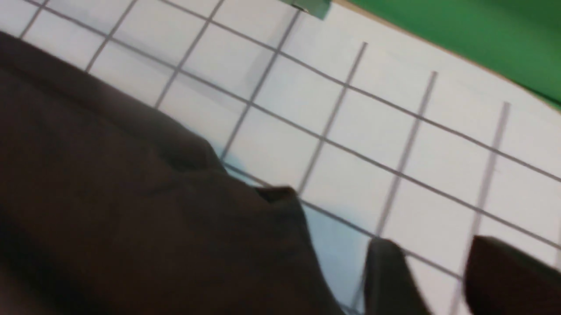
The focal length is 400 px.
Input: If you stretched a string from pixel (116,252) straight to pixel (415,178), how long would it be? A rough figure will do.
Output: 6 inches.
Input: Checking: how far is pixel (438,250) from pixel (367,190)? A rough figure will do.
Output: 2 inches.
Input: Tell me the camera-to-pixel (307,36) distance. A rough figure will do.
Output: 10 inches.
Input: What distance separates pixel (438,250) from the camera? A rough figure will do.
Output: 8 inches.
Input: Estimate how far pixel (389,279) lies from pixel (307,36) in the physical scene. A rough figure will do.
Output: 8 inches.
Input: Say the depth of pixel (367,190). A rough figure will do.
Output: 9 inches.
